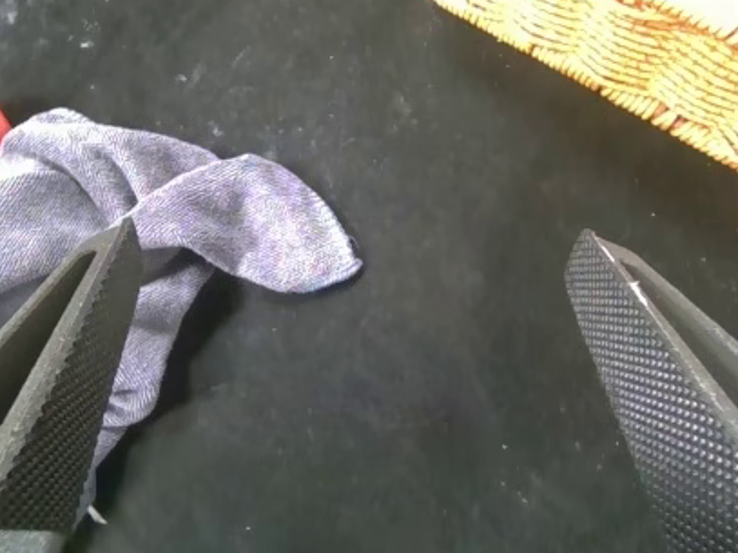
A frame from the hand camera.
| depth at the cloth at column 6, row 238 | 21.2 centimeters. |
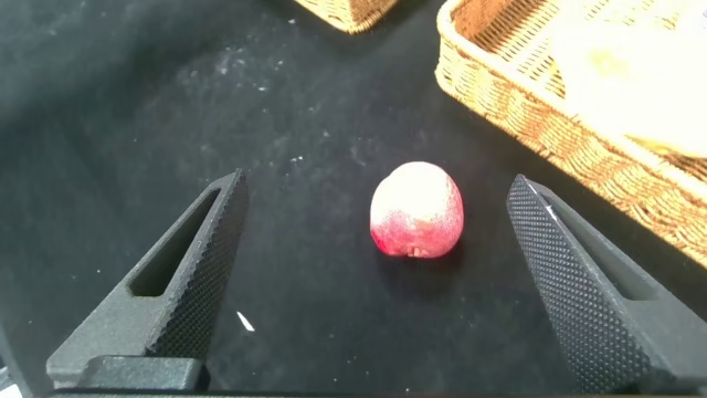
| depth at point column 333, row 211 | 31.8 centimeters. |
